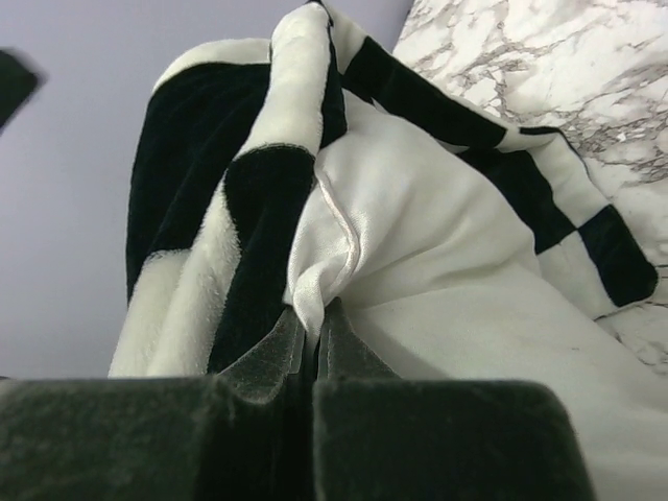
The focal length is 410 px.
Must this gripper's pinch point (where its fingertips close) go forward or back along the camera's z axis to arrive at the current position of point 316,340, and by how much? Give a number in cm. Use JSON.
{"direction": "back", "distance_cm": 4.5}

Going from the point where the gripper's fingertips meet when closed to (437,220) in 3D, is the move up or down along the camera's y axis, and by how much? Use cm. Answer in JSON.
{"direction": "up", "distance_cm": 3.2}

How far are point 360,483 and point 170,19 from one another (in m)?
0.738

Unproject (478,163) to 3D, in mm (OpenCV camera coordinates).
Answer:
(121, -77, 348)

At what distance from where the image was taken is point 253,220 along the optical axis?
0.138 metres

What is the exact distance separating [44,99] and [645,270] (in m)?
0.728

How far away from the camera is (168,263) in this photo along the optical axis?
153 mm

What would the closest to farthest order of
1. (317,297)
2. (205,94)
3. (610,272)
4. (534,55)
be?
1. (317,297)
2. (205,94)
3. (610,272)
4. (534,55)

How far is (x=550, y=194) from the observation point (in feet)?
1.159

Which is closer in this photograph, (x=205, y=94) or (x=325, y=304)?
(x=325, y=304)

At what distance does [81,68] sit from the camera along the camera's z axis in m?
0.581

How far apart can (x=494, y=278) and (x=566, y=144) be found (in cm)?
26.1

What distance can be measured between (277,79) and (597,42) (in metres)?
0.372

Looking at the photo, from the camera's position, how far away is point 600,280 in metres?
0.305

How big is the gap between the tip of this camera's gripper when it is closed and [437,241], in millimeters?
49

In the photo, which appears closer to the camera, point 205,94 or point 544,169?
point 205,94

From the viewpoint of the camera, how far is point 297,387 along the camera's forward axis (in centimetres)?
7.4

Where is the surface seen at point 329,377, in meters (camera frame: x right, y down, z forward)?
(-0.002, 0.023, 0.077)

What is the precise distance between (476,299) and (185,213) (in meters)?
0.119

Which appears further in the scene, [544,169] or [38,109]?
[38,109]

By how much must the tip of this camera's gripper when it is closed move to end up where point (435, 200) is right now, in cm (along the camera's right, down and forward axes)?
(4.3, -3.9, 0.6)

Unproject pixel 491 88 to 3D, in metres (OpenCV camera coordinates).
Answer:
(0.183, -0.197, 0.485)

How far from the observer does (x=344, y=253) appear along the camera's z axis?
129 mm

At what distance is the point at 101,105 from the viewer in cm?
60.2

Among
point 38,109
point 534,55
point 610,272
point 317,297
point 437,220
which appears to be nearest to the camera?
point 317,297

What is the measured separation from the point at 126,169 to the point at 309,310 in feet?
2.045

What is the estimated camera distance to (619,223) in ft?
0.991
